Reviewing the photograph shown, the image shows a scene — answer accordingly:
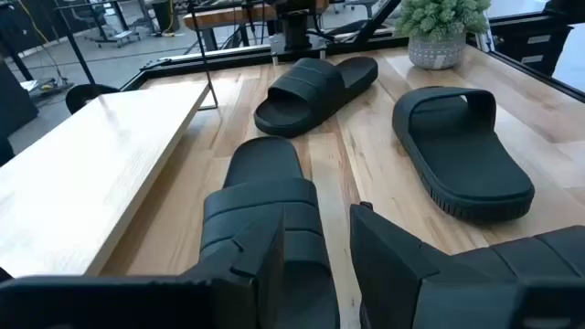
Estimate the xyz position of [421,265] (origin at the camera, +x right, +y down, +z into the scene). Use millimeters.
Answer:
(27, 21, 63)

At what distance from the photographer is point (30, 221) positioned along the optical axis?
0.877 feet

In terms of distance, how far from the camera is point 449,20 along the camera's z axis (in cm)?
46.4

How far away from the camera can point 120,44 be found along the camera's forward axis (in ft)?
16.453

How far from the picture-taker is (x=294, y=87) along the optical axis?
16.35 inches

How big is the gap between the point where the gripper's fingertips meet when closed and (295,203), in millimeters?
117

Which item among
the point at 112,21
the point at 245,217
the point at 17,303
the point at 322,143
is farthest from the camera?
the point at 112,21

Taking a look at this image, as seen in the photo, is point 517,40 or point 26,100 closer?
point 517,40

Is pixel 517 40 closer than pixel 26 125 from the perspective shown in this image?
Yes

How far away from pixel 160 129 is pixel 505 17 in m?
0.805

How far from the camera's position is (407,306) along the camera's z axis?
0.211 ft

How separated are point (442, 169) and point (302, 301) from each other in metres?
0.177

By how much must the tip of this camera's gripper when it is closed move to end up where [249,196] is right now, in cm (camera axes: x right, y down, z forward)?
(-4.4, 0.4, 11.8)

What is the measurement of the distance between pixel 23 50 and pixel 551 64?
5.043 m

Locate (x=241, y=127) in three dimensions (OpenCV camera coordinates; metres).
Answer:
(-0.080, -0.060, 0.451)

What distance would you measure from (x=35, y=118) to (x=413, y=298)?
4.041 m

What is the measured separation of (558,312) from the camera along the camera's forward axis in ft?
0.115

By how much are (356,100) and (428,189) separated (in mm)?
241

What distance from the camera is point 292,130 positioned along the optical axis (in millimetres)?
401

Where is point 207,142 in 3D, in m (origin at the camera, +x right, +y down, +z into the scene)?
(-0.126, -0.036, 0.430)

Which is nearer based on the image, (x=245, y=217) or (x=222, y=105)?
(x=245, y=217)

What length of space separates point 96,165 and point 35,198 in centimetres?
6.2

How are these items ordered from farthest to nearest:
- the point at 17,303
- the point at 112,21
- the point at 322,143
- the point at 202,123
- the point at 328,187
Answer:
the point at 112,21, the point at 202,123, the point at 322,143, the point at 328,187, the point at 17,303

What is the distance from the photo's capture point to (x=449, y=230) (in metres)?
0.258

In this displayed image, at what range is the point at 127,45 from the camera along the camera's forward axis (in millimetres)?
4949

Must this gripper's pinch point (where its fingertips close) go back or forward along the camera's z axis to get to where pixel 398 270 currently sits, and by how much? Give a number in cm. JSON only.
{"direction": "back", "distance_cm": 4.2}

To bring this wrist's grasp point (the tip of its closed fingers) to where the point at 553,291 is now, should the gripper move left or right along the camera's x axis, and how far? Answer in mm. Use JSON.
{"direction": "right", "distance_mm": 20}
